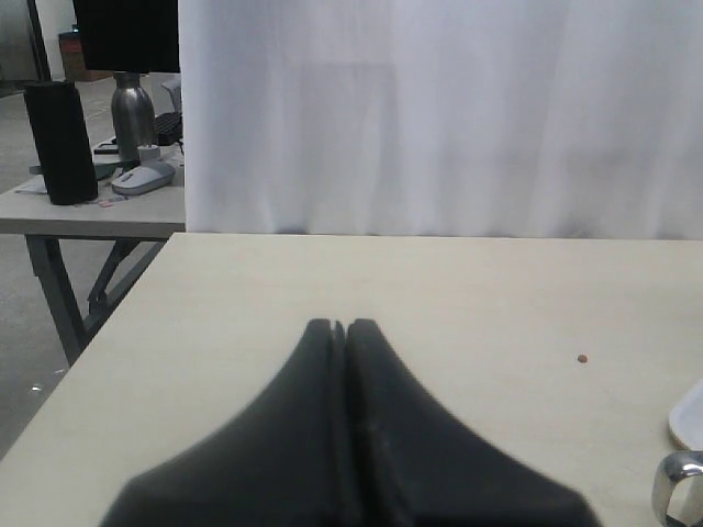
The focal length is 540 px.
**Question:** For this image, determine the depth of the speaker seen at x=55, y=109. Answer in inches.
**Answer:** I'd say 32.3 in.

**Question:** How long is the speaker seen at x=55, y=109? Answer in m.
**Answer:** I'd put the speaker seen at x=55, y=109 at 0.188 m.

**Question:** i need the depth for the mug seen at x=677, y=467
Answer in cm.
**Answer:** Its depth is about 30.6 cm.

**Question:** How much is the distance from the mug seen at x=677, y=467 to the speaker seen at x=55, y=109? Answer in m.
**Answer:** Around 0.871 m, point to point.

